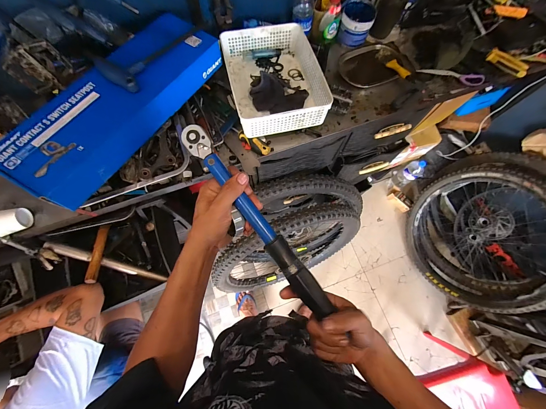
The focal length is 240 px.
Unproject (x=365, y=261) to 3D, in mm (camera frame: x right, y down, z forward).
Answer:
(542, 338, 1390)

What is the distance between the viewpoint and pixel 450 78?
2.452 feet

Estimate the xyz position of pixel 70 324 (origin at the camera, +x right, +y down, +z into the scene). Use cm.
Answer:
(-50.4, 30.1, 58.9)

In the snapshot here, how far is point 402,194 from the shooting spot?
4.699ft

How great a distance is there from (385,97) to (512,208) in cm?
97.7

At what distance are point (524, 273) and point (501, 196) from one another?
0.391 m

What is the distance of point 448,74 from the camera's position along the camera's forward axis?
2.450 ft

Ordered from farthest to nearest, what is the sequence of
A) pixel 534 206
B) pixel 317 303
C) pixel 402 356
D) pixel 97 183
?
pixel 402 356
pixel 534 206
pixel 97 183
pixel 317 303

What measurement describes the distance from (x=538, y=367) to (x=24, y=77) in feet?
6.630

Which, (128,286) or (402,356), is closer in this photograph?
(128,286)

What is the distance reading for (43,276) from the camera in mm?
691

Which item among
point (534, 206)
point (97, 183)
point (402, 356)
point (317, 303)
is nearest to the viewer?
point (317, 303)

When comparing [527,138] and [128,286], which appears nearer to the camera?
[128,286]

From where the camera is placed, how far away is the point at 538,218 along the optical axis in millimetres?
1064

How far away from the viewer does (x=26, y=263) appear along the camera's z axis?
69.8 cm

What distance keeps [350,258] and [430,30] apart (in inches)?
43.06

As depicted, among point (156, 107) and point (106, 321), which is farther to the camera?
point (106, 321)

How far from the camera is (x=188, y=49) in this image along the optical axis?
0.565 meters

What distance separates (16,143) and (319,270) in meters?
1.278

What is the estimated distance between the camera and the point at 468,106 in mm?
1077

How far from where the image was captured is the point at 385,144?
95.3cm

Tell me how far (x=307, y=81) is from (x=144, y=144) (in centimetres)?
48.7

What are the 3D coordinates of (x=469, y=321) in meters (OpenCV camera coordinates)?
(1.048, 0.623, 1.258)
